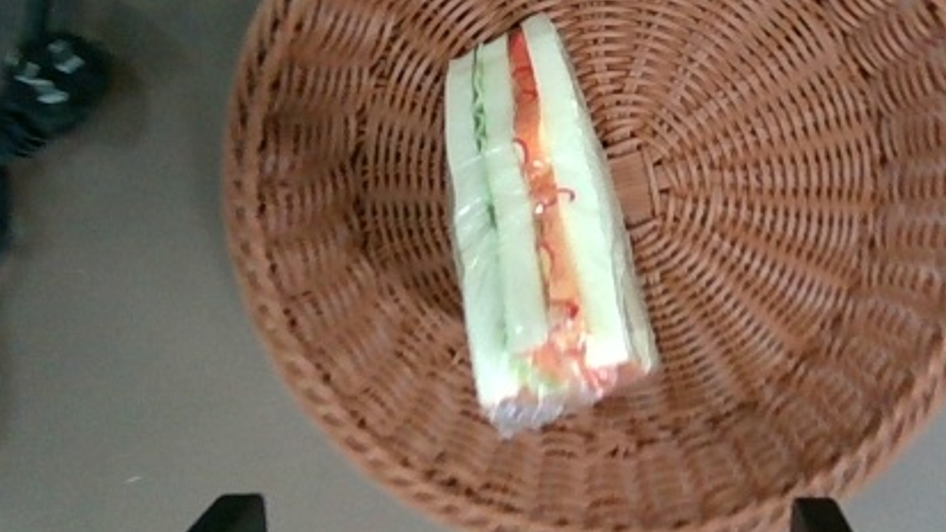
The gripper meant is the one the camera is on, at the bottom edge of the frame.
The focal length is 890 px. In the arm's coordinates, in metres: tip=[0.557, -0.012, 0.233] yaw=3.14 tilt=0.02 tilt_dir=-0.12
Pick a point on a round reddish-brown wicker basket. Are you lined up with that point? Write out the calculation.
Round reddish-brown wicker basket: at (823, 122)
Where the gripper would land: (565, 349)
Error right in the image ≈ 0.098 m
Error up in the image ≈ 0.059 m
Image right, in the arm's axes = (cos(yaw), sin(yaw)) = (cos(3.14), sin(3.14)) = (-1.000, 0.002)
Image up, in the arm's axes = (-sin(yaw), cos(yaw)) = (-0.002, -1.000)
Move = error right × image right + error up × image up = 0.098 × (-1.000, 0.002) + 0.059 × (-0.002, -1.000) = (-0.098, -0.059) m
New position = tip + move = (0.557, -0.012) + (-0.098, -0.059) = (0.459, -0.071) m
Distance to move = √((-0.098)² + (-0.059)²) = 0.114 m
Lined up (within 0.02 m)? 0.114 ≥ 0.02, so no
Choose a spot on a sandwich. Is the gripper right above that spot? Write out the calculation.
Sandwich: at (537, 225)
Where the gripper would land: (565, 349)
Error right in the image ≈ -0.011 m
Error up in the image ≈ 0.032 m
Image right, in the arm's axes = (cos(yaw), sin(yaw)) = (cos(3.14), sin(3.14)) = (-1.000, 0.002)
Image up, in the arm's axes = (-sin(yaw), cos(yaw)) = (-0.002, -1.000)
Move = error right × image right + error up × image up = -0.011 × (-1.000, 0.002) + 0.032 × (-0.002, -1.000) = (0.011, -0.032) m
New position = tip + move = (0.557, -0.012) + (0.011, -0.032) = (0.568, -0.044) m
Distance to move = √(0.011² + (-0.032)²) = 0.034 m
Lined up (within 0.02 m)? 0.034 ≥ 0.02, so no
